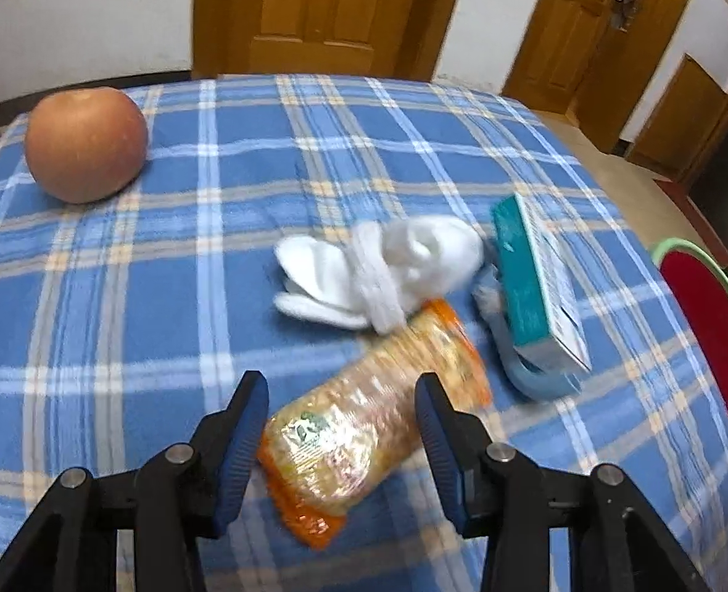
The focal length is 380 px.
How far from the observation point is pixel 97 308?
142mm

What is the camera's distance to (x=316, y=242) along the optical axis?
0.161m

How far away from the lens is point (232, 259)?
0.173 m

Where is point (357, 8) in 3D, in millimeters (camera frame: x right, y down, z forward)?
(-12, -1208, 1265)

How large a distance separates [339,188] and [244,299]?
0.094 metres

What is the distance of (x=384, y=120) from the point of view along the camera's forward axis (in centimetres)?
27.6

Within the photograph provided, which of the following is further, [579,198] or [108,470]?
[579,198]

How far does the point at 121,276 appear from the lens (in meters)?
0.154

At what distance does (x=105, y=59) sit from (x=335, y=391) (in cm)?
159.8

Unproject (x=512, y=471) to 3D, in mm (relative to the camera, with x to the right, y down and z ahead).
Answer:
(32, 38, 72)

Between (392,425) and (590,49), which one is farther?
(590,49)

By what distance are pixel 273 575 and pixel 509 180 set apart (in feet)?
0.922

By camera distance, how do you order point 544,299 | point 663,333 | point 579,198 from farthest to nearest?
point 579,198 → point 663,333 → point 544,299

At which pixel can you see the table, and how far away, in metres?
(73, 307), 0.138 metres

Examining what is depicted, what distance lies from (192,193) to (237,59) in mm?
1581

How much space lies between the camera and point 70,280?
0.475 feet

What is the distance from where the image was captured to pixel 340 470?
105mm

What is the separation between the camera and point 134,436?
117mm
